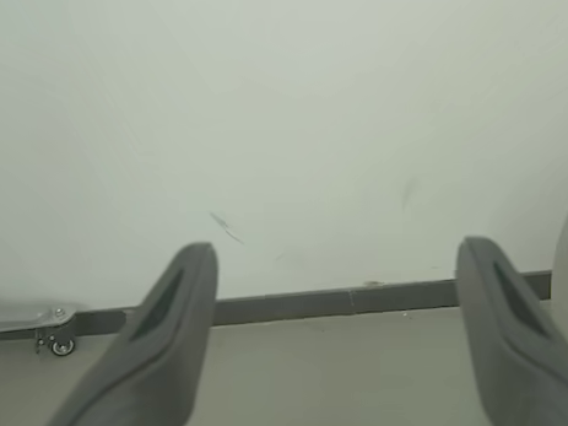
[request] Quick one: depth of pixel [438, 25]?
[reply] Around 70.8 cm.
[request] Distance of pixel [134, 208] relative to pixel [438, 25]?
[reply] roughly 49.9 cm
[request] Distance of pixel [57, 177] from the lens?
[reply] Roughly 92.4 cm from the viewpoint.
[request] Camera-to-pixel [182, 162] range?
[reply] About 86.8 cm from the camera.
